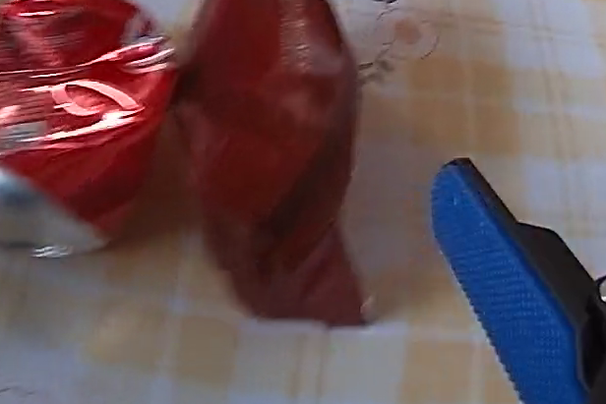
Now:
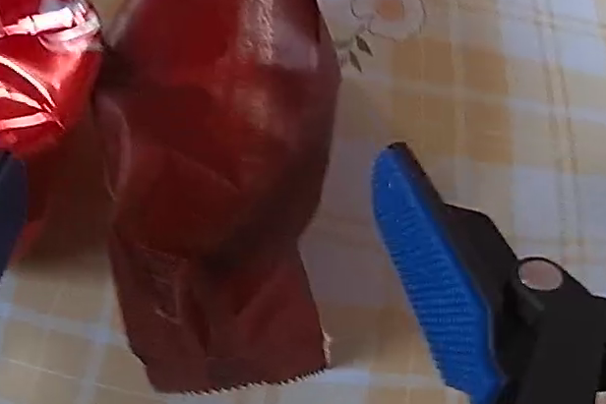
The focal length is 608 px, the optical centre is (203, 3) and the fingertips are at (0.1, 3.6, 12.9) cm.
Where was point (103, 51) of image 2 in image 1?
[178, 71]
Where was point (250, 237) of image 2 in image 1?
[300, 218]
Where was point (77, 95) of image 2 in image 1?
[157, 107]
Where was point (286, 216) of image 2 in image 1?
[328, 200]
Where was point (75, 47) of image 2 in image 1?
[153, 70]
